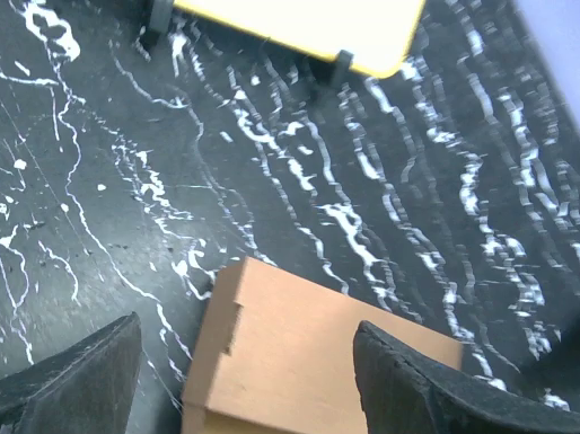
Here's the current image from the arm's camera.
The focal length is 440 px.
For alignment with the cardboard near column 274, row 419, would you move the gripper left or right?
Right.
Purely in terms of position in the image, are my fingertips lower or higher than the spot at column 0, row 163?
Lower.
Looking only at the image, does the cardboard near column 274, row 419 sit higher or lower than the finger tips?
Lower.
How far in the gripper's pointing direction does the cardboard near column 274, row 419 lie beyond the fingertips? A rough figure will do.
About 2 cm.
